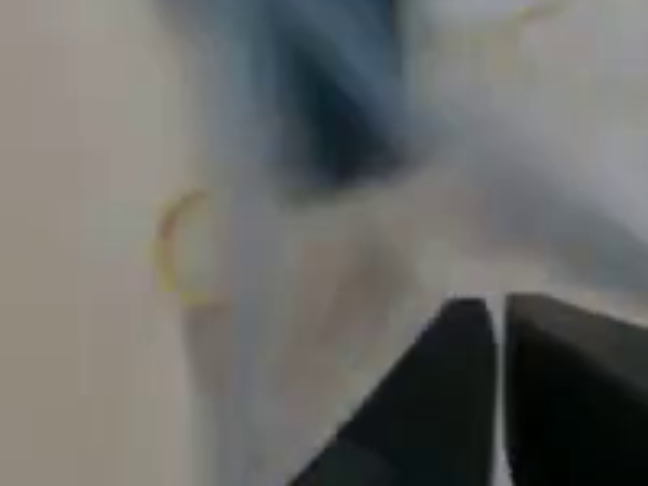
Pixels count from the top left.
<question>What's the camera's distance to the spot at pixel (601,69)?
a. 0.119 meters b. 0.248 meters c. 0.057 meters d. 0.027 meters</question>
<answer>b. 0.248 meters</answer>
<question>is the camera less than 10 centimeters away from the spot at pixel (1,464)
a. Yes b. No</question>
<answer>b. No</answer>
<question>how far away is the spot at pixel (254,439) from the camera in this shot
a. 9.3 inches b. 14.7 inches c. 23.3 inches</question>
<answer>a. 9.3 inches</answer>
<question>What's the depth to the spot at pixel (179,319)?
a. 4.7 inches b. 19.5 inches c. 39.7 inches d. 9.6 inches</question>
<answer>d. 9.6 inches</answer>
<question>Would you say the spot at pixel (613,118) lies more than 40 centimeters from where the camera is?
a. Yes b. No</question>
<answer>b. No</answer>
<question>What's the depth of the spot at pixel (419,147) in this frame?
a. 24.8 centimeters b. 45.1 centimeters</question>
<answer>a. 24.8 centimeters</answer>
